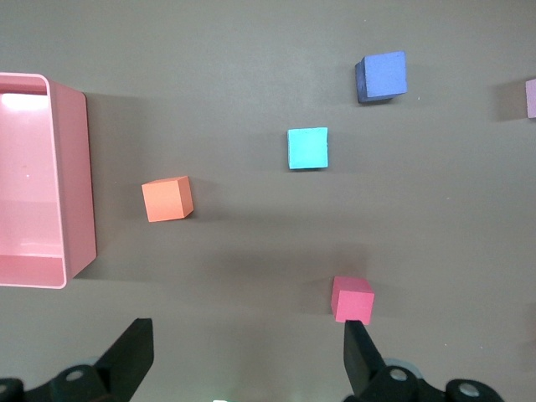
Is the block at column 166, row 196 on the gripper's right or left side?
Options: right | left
left
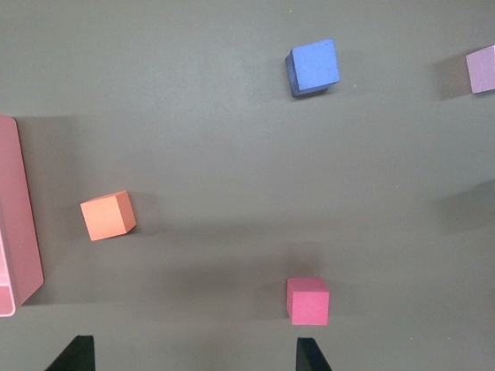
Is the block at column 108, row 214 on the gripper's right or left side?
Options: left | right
left
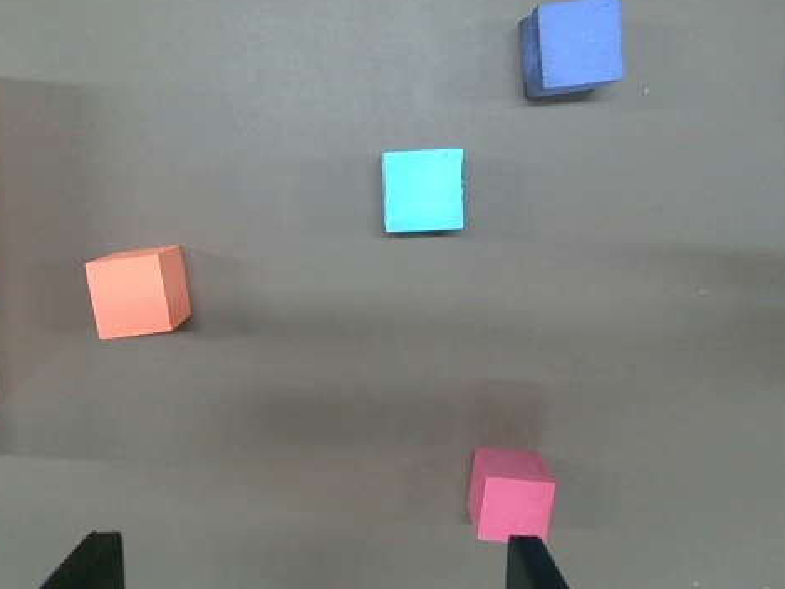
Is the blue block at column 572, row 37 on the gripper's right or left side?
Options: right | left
right
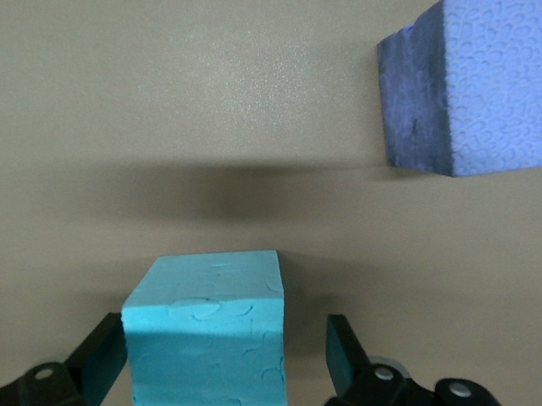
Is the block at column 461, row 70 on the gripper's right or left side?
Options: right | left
right
